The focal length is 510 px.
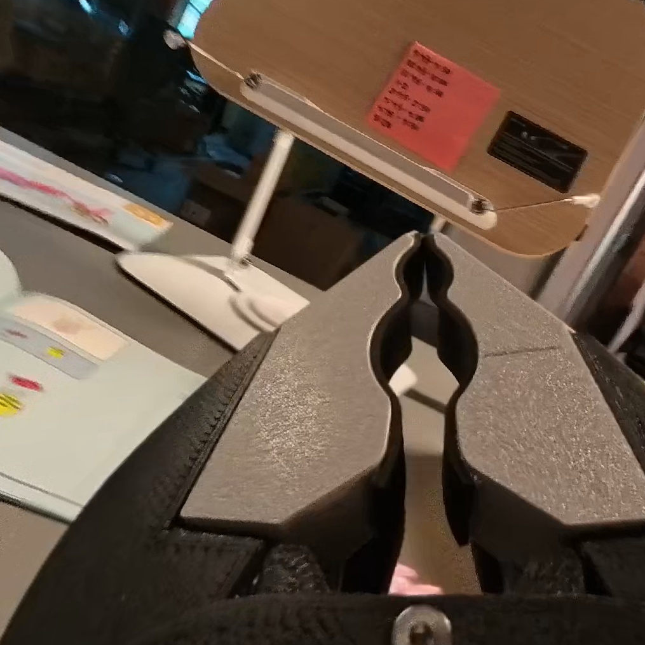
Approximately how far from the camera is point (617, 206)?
3.669 m

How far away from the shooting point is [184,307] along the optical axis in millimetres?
386

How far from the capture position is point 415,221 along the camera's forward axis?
14.158 feet

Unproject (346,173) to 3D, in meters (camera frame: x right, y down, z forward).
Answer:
(0.266, -1.389, 4.676)

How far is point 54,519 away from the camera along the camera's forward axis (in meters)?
0.204

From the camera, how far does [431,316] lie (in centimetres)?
311.0

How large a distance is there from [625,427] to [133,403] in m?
0.242

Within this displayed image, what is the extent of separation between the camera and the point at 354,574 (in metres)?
0.211

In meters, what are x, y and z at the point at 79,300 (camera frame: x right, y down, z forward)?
(-0.137, -0.016, 0.343)

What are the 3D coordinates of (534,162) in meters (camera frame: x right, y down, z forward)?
(0.163, -0.123, 0.358)

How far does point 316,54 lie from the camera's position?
1.278 feet

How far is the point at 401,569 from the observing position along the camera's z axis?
242mm

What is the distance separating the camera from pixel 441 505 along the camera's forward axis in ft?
1.003
